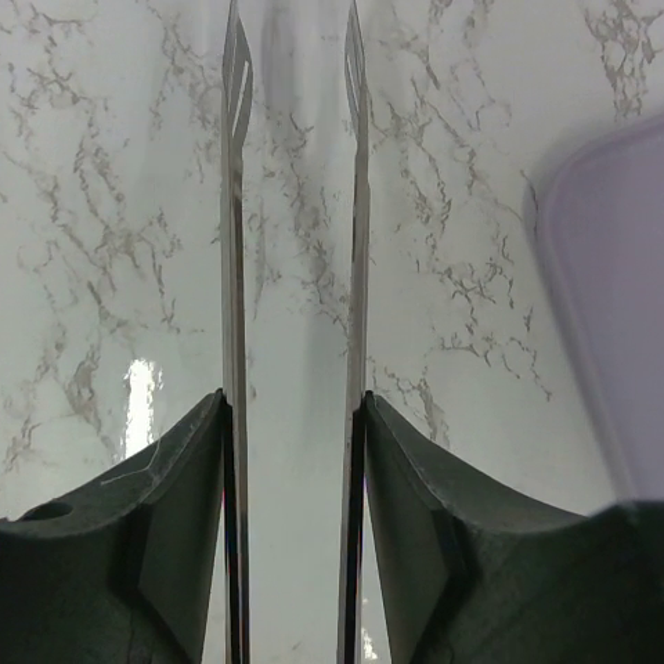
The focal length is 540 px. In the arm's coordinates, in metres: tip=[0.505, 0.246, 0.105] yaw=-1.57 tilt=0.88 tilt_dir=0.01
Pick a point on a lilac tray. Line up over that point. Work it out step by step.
Lilac tray: pixel (642, 215)
Where the gripper would land: (296, 384)
Offset right in the image ≈ 0.146 m
Offset up in the image ≈ 0.071 m
Image right, in the arm's axes = (cos(yaw), sin(yaw)) = (cos(-1.57), sin(-1.57)) = (0.001, -1.000)
Image up, in the arm's axes = (-sin(yaw), cos(yaw)) = (1.000, 0.001)
Move = offset right * image right + offset up * image up = 0.146 * (0.001, -1.000) + 0.071 * (1.000, 0.001) = (0.071, -0.146) m
Target = tip + move = (0.505, 0.246) + (0.071, -0.146) = (0.576, 0.100) m
Length of the move = sqrt(0.071^2 + (-0.146)^2) = 0.162 m
Lined up already (within 0.02 m)? 0.162 >= 0.02, so no
